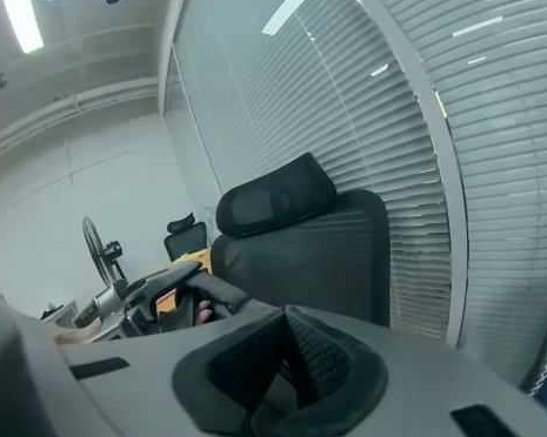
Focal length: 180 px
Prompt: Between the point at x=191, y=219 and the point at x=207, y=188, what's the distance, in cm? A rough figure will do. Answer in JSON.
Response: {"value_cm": 65}

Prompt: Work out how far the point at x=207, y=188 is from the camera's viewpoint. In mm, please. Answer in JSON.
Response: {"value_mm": 1357}

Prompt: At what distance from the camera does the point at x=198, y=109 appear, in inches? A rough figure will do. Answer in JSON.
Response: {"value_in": 39}

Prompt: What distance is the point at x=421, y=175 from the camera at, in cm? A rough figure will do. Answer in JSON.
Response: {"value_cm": 29}

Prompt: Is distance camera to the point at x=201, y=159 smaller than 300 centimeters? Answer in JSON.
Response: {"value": true}

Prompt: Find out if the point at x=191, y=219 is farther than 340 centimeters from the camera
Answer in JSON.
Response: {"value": false}

